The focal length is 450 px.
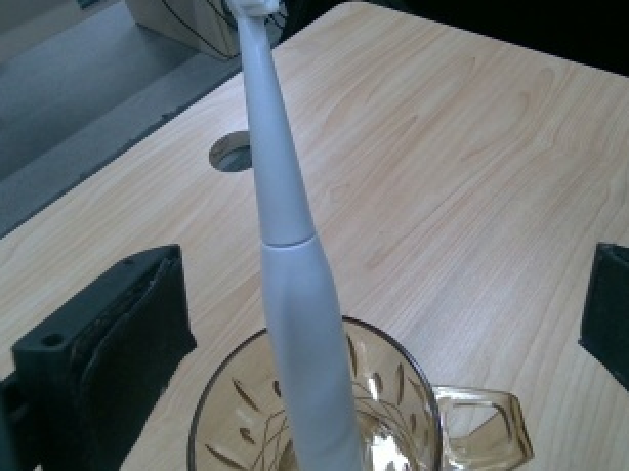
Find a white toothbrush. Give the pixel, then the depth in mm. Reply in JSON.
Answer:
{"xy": [298, 269], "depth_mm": 123}

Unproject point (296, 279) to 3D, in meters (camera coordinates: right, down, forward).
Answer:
(-0.005, 0.012, 0.123)

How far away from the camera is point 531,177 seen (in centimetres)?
30.8

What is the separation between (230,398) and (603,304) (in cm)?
12.0

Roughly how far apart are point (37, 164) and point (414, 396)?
150.9 centimetres

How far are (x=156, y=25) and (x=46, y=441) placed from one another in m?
1.94

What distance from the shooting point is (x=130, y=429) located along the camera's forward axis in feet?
0.24

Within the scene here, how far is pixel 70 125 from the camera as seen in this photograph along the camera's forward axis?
145.7 cm

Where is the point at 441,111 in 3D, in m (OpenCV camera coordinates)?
(0.106, -0.103, 0.364)

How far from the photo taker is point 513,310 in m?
0.25

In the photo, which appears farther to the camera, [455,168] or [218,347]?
[455,168]

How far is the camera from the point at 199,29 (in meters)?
1.54

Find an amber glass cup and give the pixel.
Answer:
[384,400]

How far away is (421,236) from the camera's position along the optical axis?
291mm

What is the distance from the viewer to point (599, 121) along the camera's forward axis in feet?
1.09

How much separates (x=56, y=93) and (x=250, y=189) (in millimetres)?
1574

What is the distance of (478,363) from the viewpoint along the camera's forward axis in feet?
0.77

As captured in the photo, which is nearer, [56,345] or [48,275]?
[56,345]
